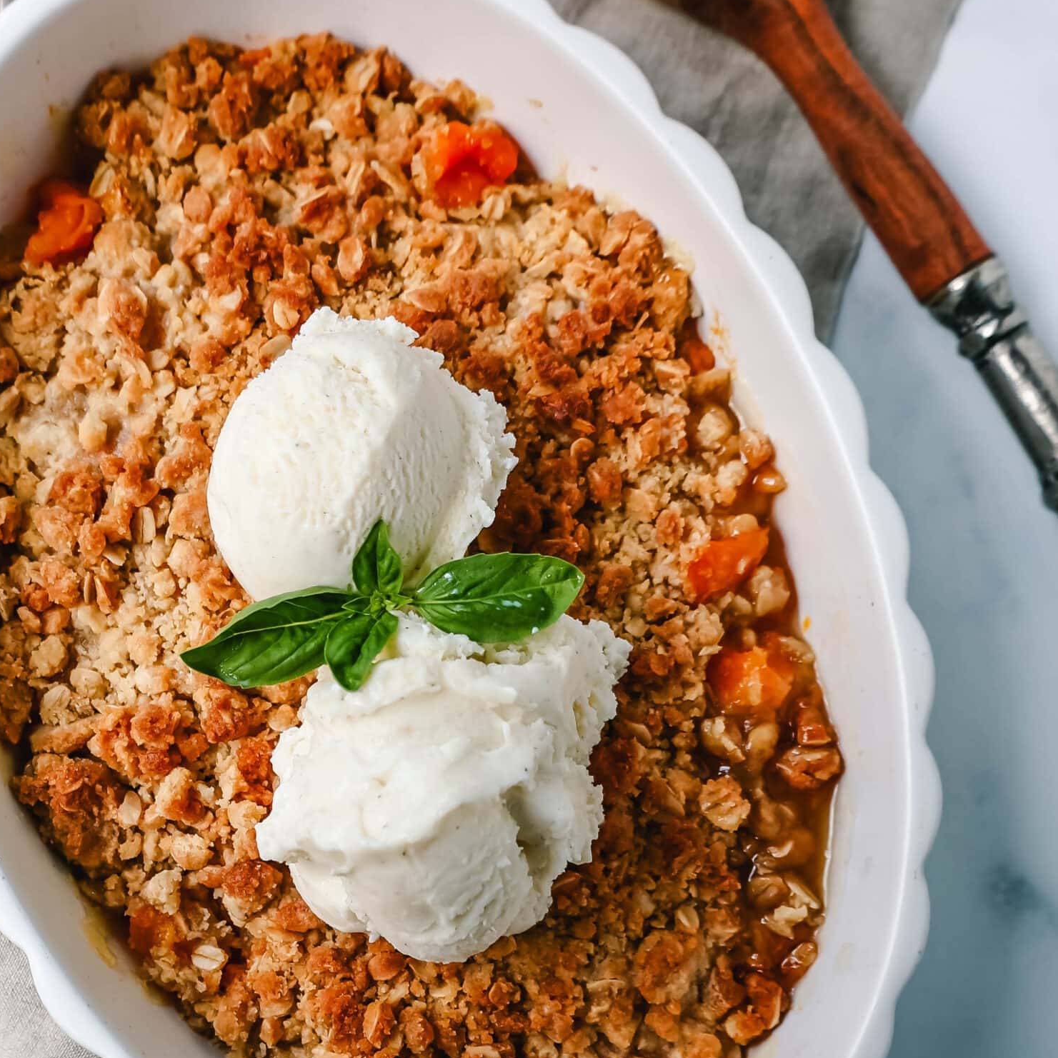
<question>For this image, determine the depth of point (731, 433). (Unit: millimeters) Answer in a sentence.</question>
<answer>Point (731, 433) appears at a camera distance of 398 mm.</answer>
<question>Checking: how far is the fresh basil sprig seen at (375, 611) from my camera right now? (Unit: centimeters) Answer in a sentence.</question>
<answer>The fresh basil sprig seen at (375, 611) lies at roughly 35.6 cm from the camera.</answer>
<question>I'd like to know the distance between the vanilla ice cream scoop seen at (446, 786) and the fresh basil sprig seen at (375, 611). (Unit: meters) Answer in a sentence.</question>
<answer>The actual distance between the vanilla ice cream scoop seen at (446, 786) and the fresh basil sprig seen at (375, 611) is close to 0.038 m.</answer>
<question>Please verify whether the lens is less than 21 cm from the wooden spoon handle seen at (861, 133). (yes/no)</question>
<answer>no</answer>
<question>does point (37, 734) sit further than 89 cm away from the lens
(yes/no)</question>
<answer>no</answer>
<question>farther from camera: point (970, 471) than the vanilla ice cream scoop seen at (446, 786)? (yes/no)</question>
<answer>yes</answer>
